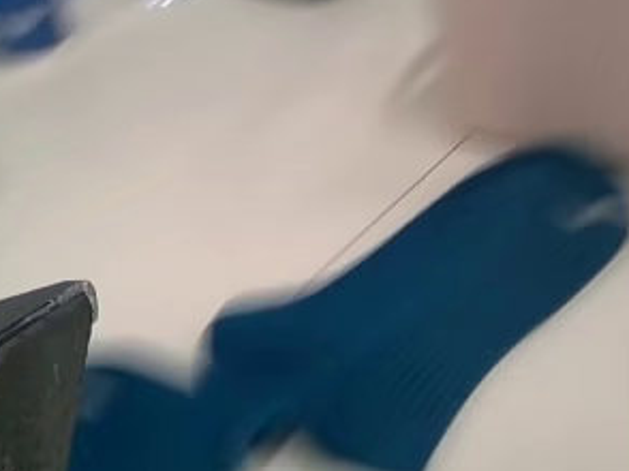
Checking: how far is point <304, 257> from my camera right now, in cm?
About 36.4 cm.
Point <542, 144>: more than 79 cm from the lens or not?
No.
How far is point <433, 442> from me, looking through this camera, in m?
It's 0.269 m away.
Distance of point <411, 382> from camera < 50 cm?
Yes.
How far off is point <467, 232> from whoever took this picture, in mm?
Roughly 350 mm from the viewpoint.
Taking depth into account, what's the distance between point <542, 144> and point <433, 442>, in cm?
18.2 cm or so.
